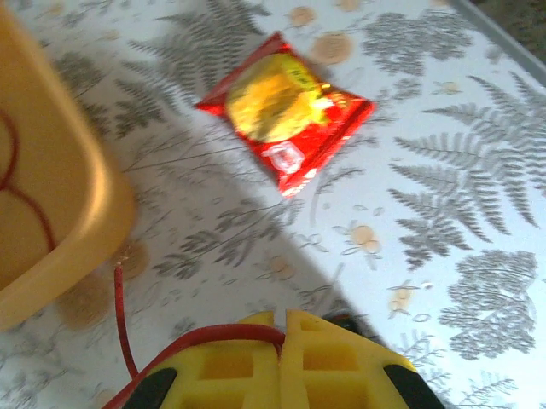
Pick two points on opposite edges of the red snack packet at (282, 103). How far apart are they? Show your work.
Real size ~ 9.1 cm
Opposite edges: (242, 63), (333, 154)
Apparent size = sqrt((333 - 242)**2 + (154 - 63)**2) = 129 px
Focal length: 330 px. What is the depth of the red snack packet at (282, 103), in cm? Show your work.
Depth = focal length * real size / apparent size = 330 * 9.1 / 129 = 23.3 cm
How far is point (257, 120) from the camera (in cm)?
21.9
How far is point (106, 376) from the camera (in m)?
0.212
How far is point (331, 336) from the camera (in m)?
0.075
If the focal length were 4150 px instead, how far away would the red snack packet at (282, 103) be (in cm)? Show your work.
Depth = focal length * real size / apparent size = 4150 * 9.1 / 129 = 292.8 cm
